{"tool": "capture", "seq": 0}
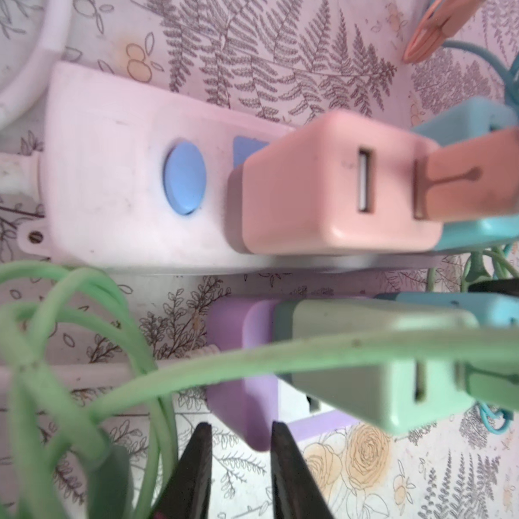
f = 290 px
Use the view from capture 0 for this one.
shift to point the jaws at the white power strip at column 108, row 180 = Left: 3 cm, up: 7 cm
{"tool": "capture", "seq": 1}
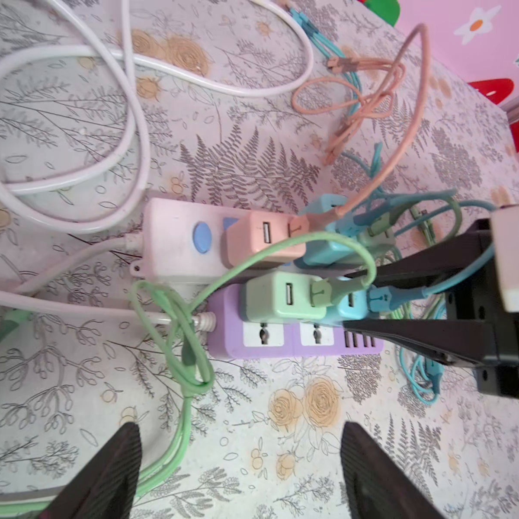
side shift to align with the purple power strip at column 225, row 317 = Left: 1 cm
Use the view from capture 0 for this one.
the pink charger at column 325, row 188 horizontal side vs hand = Right
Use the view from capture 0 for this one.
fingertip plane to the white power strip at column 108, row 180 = 2 cm
